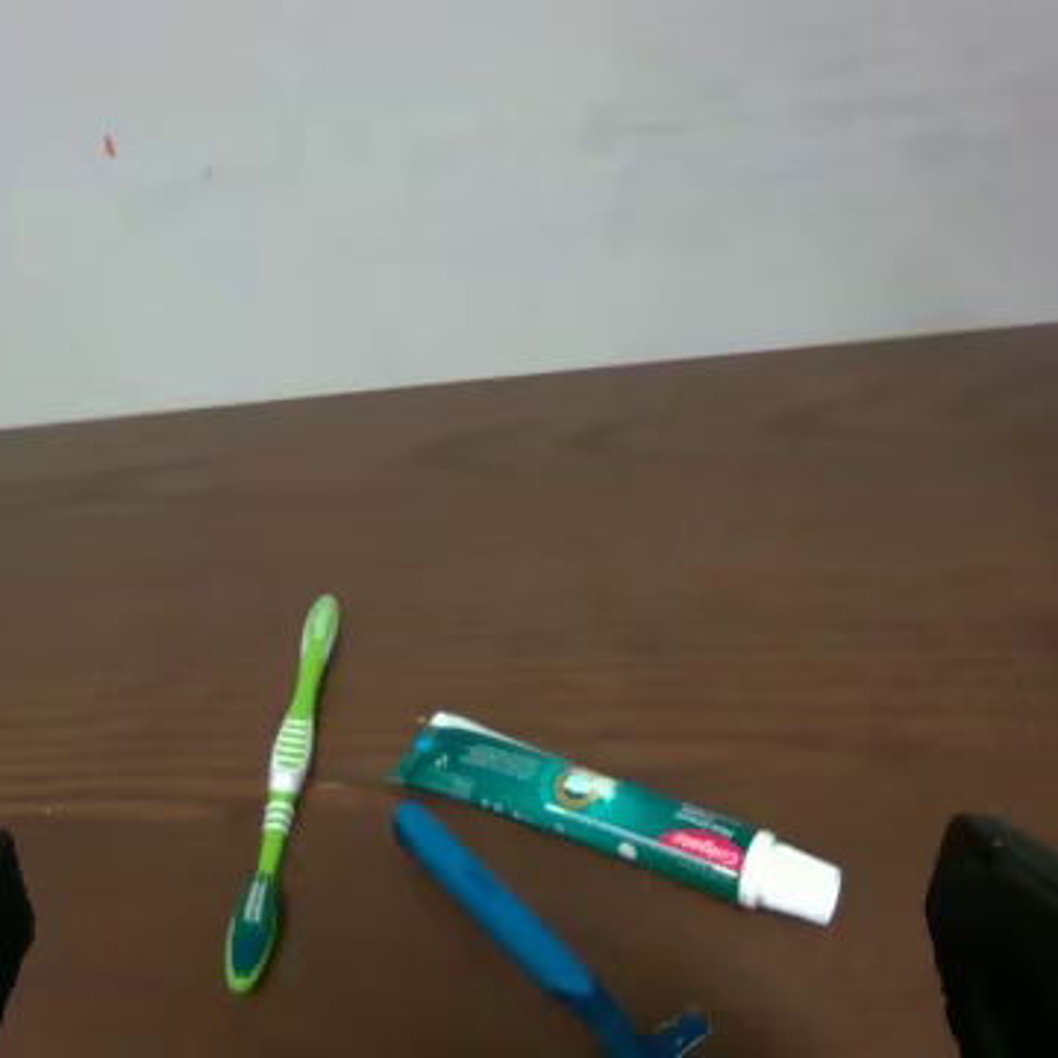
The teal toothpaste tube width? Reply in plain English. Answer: Approximately 2.2 centimetres.
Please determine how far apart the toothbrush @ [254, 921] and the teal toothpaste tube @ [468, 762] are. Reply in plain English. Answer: Close to 8.3 centimetres.
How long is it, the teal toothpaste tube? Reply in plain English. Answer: 14.0 centimetres.
